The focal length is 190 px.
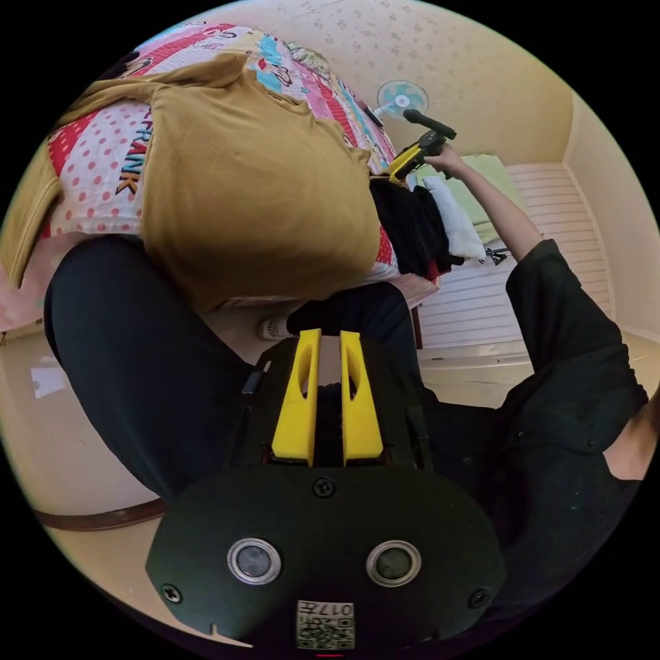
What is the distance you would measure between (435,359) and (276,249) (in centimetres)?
256.9

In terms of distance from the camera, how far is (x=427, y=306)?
245.4cm

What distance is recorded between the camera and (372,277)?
53.5 cm

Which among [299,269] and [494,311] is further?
[494,311]

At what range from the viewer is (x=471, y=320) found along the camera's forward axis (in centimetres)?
214.5

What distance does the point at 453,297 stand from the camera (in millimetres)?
2222

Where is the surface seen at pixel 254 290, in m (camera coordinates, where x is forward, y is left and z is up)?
(0.363, 0.157, 0.095)

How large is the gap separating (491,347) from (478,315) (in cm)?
44.9

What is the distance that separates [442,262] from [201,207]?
0.814 metres

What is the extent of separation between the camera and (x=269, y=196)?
0.647 ft

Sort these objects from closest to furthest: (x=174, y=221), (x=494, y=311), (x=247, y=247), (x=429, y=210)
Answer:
(x=174, y=221) < (x=247, y=247) < (x=429, y=210) < (x=494, y=311)

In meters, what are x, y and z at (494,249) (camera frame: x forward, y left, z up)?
(1.645, -1.872, 1.030)

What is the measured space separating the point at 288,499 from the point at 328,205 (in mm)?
352

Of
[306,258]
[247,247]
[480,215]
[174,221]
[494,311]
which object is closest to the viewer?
[174,221]

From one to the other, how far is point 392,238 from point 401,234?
30mm

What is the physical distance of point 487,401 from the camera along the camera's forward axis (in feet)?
2.780

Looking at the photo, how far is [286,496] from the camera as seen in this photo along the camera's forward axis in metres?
0.044

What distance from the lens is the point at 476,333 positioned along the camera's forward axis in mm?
2140

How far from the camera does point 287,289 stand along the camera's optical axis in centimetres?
42.5

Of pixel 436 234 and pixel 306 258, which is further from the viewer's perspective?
pixel 436 234

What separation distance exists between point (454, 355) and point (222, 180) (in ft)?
8.936

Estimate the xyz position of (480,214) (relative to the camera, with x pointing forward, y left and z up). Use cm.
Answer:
(143.7, -155.6, 130.5)

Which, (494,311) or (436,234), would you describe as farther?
(494,311)
